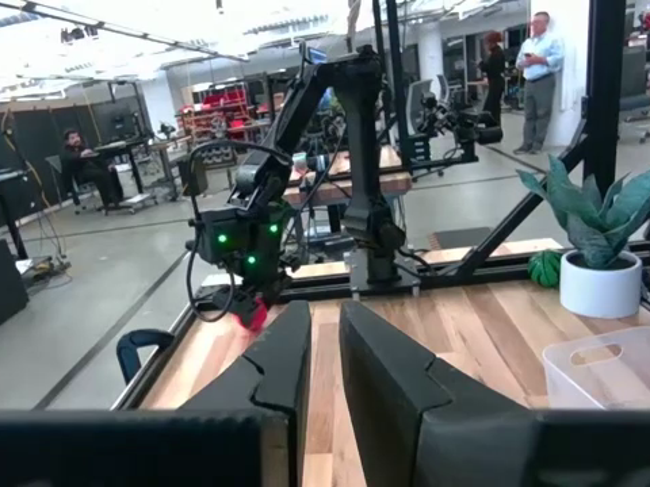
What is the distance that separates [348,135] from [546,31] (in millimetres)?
4485

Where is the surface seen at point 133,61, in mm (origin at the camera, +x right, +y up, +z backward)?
(-2156, 2048, -4765)

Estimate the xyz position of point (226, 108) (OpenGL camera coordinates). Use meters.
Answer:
(-1.160, 1.581, -5.079)

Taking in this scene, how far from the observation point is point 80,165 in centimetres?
479.2

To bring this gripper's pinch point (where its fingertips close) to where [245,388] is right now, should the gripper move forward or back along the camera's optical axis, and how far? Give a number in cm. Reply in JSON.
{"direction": "back", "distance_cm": 4.7}

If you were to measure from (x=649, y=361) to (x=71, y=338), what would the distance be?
2892 mm

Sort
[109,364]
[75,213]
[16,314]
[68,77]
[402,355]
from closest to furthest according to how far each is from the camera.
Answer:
1. [402,355]
2. [109,364]
3. [16,314]
4. [68,77]
5. [75,213]

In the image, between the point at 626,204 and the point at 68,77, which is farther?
the point at 68,77

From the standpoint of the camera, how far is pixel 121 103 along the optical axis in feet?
15.944

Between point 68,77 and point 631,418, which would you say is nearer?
point 631,418

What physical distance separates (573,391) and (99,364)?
95.07 inches

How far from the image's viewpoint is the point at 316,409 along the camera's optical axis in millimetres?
540

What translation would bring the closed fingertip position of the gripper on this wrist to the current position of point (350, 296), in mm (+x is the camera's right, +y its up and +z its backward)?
(42, -78, -703)

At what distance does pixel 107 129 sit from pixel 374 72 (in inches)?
200.93

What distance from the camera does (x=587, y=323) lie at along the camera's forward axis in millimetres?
641

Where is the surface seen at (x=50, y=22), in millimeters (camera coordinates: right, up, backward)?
(-2927, 2366, -4443)

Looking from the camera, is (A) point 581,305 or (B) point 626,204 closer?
(B) point 626,204

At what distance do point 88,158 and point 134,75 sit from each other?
3.570 ft

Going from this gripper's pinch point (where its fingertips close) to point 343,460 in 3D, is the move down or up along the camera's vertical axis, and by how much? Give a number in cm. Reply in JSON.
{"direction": "down", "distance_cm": 20.8}

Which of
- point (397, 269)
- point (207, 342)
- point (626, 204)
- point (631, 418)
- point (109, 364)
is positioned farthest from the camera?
point (109, 364)

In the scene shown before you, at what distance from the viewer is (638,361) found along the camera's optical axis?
1.808ft

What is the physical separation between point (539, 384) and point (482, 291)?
252mm

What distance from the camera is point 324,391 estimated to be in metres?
0.570

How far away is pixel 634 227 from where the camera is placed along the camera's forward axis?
0.599 m

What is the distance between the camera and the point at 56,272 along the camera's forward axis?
12.081 ft

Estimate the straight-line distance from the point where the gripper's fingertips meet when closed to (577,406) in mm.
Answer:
478

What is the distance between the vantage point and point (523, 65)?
14.417 feet
